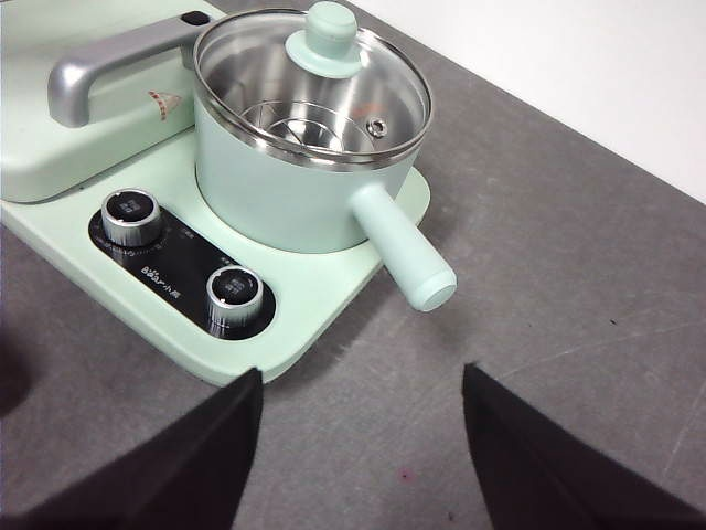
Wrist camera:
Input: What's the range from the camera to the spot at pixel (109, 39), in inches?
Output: Around 12.5in
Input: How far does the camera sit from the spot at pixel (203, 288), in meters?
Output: Around 0.308m
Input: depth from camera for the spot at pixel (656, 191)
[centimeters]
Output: Around 62.4cm
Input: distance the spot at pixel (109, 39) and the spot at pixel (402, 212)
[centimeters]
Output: Around 21.6cm
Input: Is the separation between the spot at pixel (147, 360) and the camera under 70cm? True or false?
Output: True
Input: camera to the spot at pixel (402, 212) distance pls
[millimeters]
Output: Around 307mm
